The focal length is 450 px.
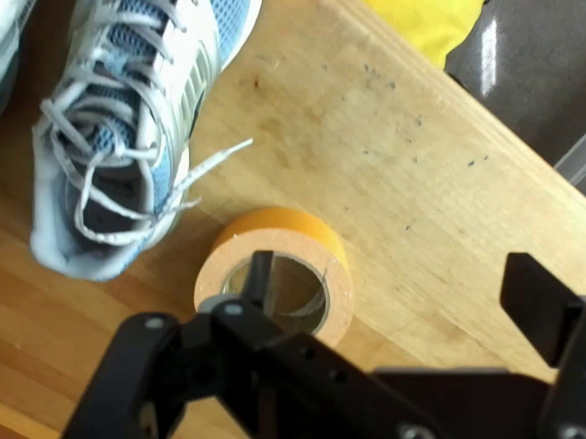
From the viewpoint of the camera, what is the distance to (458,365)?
16.02 inches

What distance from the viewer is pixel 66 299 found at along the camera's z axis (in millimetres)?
390

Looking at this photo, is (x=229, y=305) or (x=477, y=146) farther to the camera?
(x=477, y=146)

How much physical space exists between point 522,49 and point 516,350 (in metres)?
0.841

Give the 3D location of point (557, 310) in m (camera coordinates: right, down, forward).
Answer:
(0.075, 0.026, 0.126)

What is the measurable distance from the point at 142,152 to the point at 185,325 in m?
0.138

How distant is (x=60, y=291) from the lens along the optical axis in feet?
1.270

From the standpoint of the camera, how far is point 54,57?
0.322 metres

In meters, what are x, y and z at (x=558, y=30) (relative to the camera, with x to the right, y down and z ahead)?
(0.587, -0.419, 0.981)

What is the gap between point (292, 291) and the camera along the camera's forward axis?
0.383m

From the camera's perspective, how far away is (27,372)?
41.6cm

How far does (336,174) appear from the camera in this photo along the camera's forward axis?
13.65 inches

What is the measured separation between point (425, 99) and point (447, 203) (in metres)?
0.084

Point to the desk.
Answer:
(427, 201)

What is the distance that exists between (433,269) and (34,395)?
384 mm

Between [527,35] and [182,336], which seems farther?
[527,35]

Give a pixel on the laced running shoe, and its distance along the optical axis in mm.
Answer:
[174,91], 244 mm

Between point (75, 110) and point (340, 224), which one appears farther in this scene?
point (340, 224)

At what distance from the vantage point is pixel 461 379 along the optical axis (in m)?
0.093
